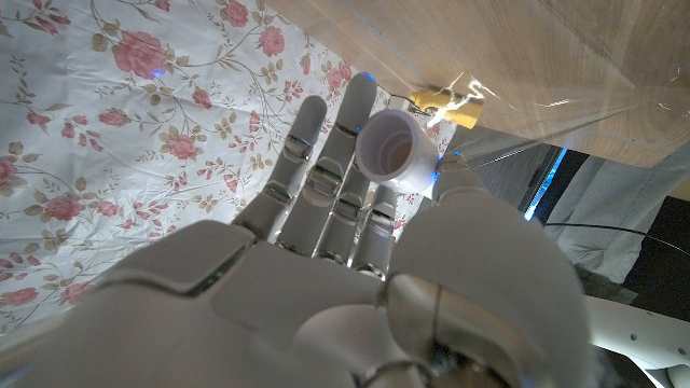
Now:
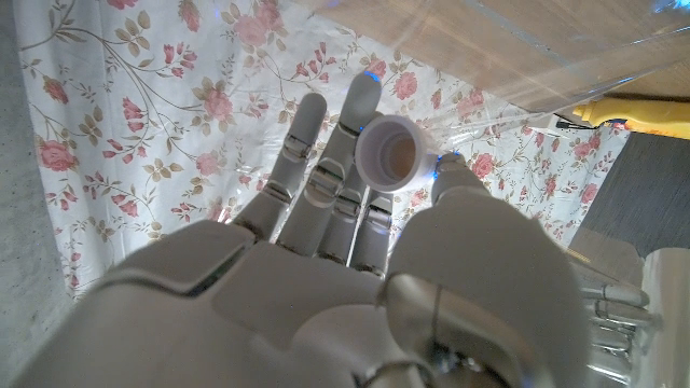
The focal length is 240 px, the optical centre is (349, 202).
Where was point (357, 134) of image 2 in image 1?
moved
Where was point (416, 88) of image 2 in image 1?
[284, 47]
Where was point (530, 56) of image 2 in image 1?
[370, 37]
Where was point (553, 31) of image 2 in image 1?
[376, 16]
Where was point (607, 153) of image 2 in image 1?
[444, 138]
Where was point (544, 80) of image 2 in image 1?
[388, 64]
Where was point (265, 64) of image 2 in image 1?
out of view
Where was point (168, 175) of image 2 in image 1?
out of view
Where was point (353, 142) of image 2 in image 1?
moved
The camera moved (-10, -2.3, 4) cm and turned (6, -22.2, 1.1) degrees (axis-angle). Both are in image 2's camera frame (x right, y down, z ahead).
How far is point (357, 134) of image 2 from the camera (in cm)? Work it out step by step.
Same point in image 1: it moved, so can't triangulate
Depth ~ 12.2 cm
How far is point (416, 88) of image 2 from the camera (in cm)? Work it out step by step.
Same point in image 1: (284, 47)
Lens distortion: small, but non-square pixels can throw off triangulation
Depth ~ 64.4 cm
